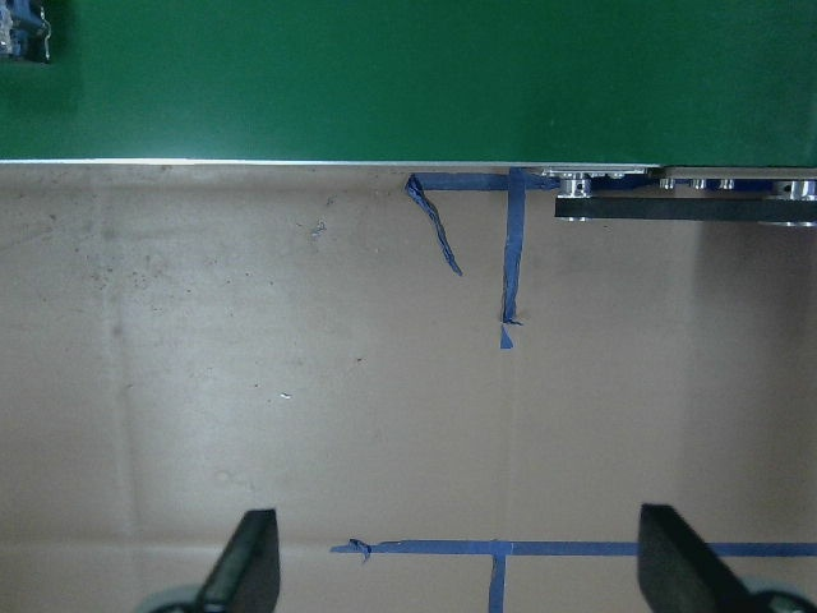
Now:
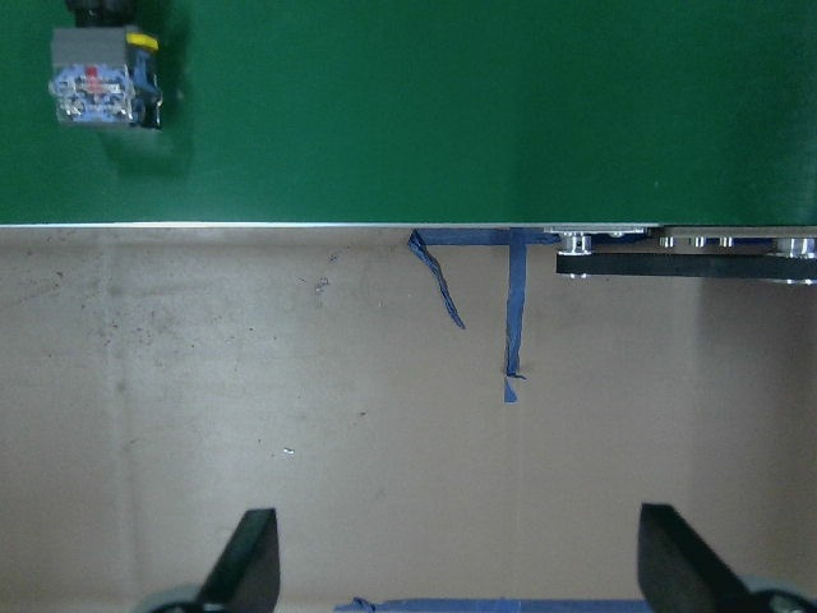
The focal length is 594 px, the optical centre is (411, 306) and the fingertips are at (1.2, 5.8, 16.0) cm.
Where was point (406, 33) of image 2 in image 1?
out of view
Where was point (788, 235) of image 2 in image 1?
[789, 177]
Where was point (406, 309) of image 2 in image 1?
[403, 255]
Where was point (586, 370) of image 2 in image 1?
[583, 318]
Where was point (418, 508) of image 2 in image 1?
[413, 453]
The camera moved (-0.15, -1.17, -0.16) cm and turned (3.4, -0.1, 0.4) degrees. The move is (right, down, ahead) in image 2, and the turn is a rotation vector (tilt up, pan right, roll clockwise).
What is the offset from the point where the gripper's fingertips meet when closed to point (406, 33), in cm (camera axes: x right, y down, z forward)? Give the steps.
In image 1: out of view, so can't triangulate
Estimated depth ≈ 27.3 cm
Right of the camera = (x − centre x) × depth ÷ focal length = (406 − 411) × 27.3 ÷ 594 = -0.2 cm
Down from the camera = (y − centre y) × depth ÷ focal length = (33 − 306) × 27.3 ÷ 594 = -12.5 cm
Offset = (right, down, depth) − fingertips = (-0.2, -12.5, 27.3) − (1.2, 5.8, 16.0) = (-1.4, -18.3, 11.3) cm
Between the fingers? no
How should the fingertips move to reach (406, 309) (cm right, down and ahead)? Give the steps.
In image 1: (403, 255)
Lens distortion: small
Without the rotation = (403, 255) rotated by (-3.4, 0.1, -0.4) degrees = (404, 290)
Parallax in y = 290 − 309 = -19 px
Pixels from centre = 290 − 306 = -16 px
Depth = (focal length × move down − pixels from centre × move ahead) ÷ parallax = (594 × (-1.17) − (-16) × (-0.16)) ÷ (-19) = (-694.98 − 2.56) ÷ (-19) = -697.54 ÷ (-19) = 36.7 cm
Right of the camera = (x − centre x) × depth ÷ focal length = (406 − 411) × 36.7 ÷ 594 = -0.3 cm
Down from the camera = (y − centre y) × depth ÷ focal length = (309 − 306) × 36.7 ÷ 594 = 0.2 cm
Offset = (right, down, depth) − fingertips = (-0.3, 0.2, 36.7) − (1.2, 5.8, 16.0) = (-1.5, -5.6, 20.7) cm
Between the fingers? no
